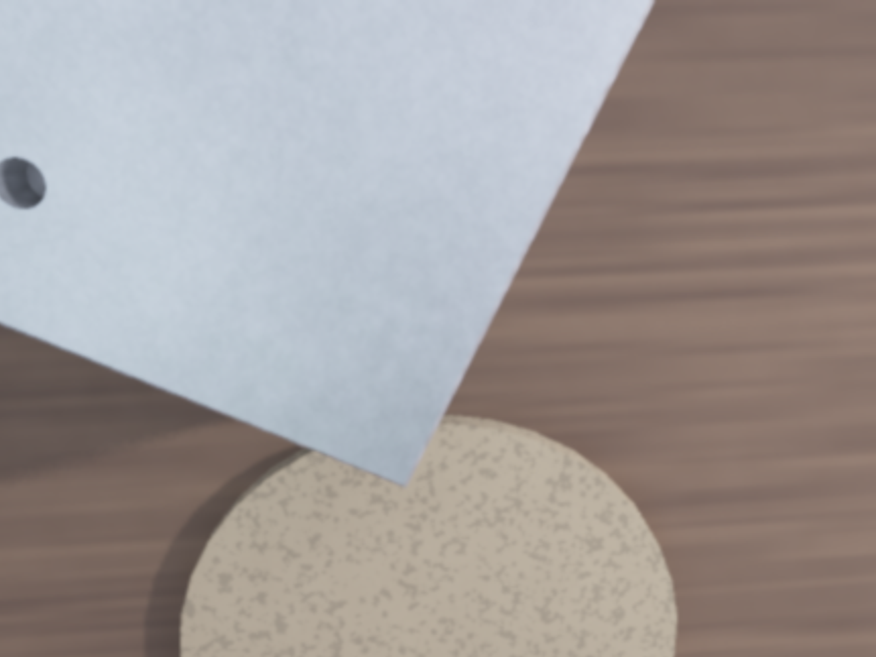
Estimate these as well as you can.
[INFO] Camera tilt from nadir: 15 deg
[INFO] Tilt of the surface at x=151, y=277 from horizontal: 0 deg
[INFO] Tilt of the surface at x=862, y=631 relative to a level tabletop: 0 deg
